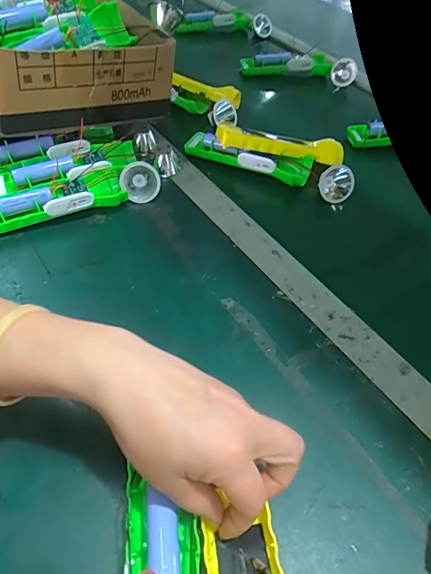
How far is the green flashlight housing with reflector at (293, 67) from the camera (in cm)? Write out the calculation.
Endpoints: (240, 59), (356, 75)
Real size ≈ 21.4 cm
Size in pixels = sqrt((356 - 240)^2 + (75 - 59)^2) = 117 px
Focal length ≈ 410 px
Distance = focal length * real size / size in pixels = 410 * 21.4 / 117 = 75.0 cm
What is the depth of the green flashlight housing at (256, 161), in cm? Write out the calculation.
Endpoints: (184, 144), (309, 174)
Real size ≈ 16.6 cm
Size in pixels = sqrt((309 - 184)^2 + (174 - 144)^2) = 129 px
Distance = focal length * real size / size in pixels = 410 * 16.6 / 129 = 52.8 cm
